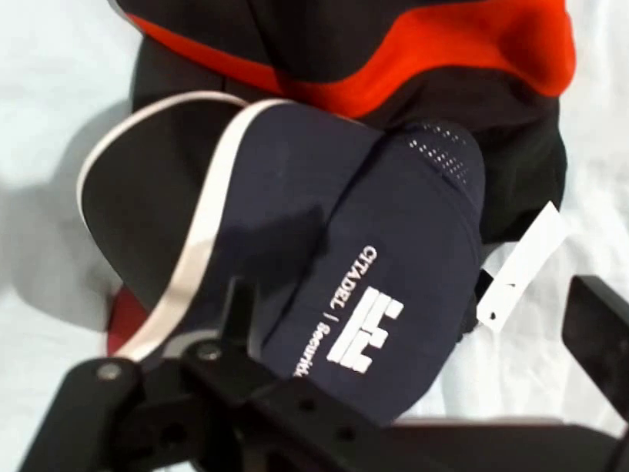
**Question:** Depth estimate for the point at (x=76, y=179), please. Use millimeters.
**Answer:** 313mm.

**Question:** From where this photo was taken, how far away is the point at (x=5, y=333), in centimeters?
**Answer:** 32.4cm from the camera.

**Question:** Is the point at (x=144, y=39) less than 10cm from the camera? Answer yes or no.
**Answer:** No

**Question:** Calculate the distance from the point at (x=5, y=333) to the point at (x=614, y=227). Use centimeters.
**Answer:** About 48.6cm.

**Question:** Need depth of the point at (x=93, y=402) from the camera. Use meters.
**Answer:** About 0.097m from the camera.

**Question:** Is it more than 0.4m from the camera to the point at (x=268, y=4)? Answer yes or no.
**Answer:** No

